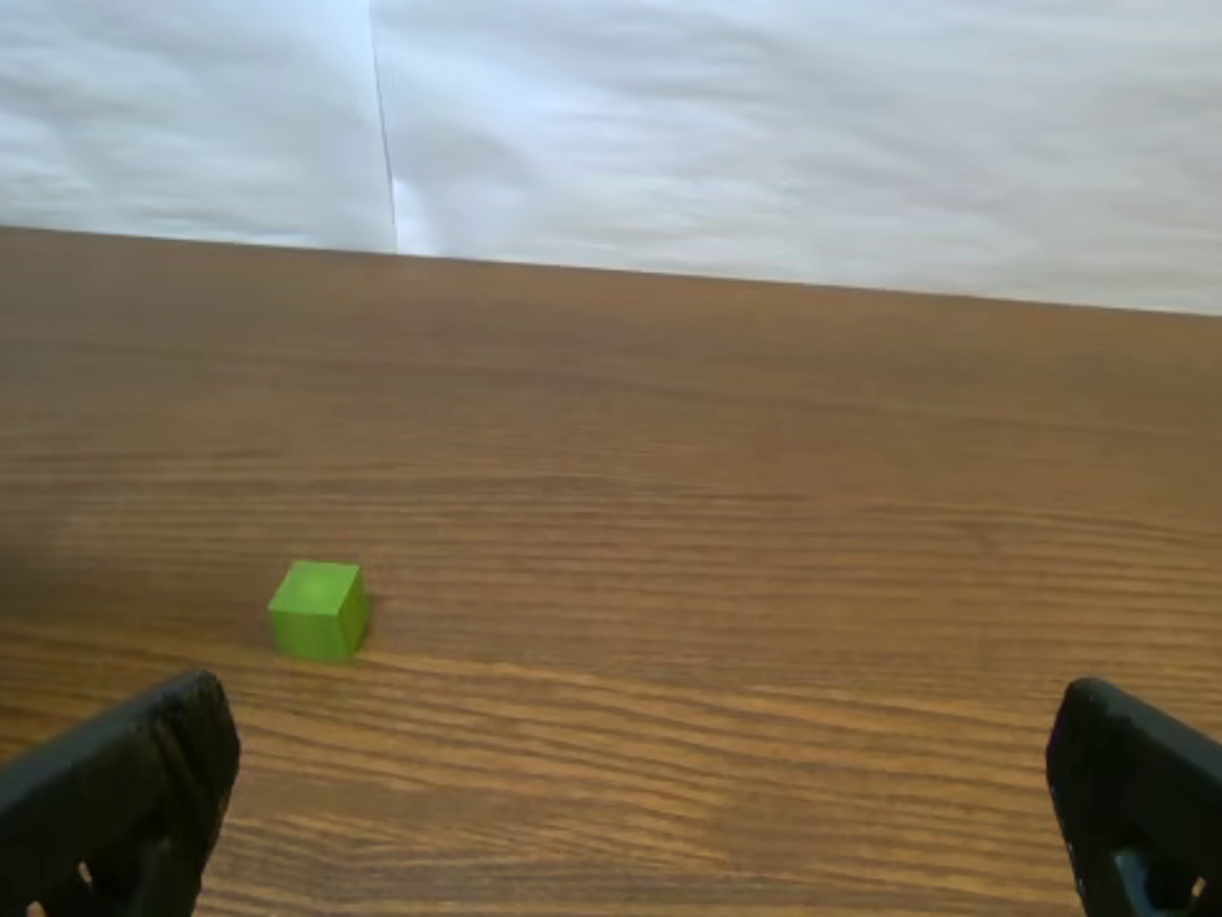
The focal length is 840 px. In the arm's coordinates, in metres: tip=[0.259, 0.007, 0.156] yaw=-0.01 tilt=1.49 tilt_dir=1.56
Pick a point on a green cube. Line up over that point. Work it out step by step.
Green cube: pixel (316, 612)
Going straight down, the gripper lands: below the image
Gap right in the image ≈ -0.117 m
Gap up in the image ≈ 0.161 m
Image right, in the arm's axes = (cos(yaw), sin(yaw)) = (cos(-0.01), sin(-0.01)) = (1.000, -0.010)
Image up, in the arm's axes = (-sin(yaw), cos(yaw)) = (0.010, 1.000)
Move = gap right × image right + gap up × image up = -0.117 × (1.000, -0.010) + 0.161 × (0.010, 1.000) = (-0.115, 0.162) m
New position = tip + move = (0.259, 0.007) + (-0.115, 0.162) = (0.144, 0.169) m
Distance to move = √((-0.115)² + 0.162²) = 0.199 m
Lined up before moving (within 0.02 m)? 0.199 ≥ 0.02, so no
